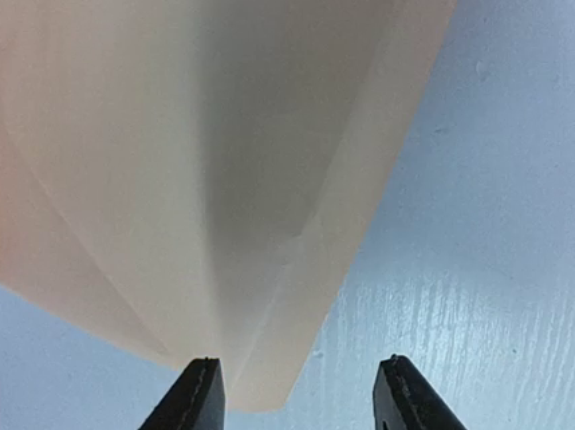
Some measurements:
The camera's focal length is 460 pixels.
Query: Determine how far the end effector tips are from the tan paper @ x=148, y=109. Roughly is fine. Spell it out.
Result: ninety-eight millimetres
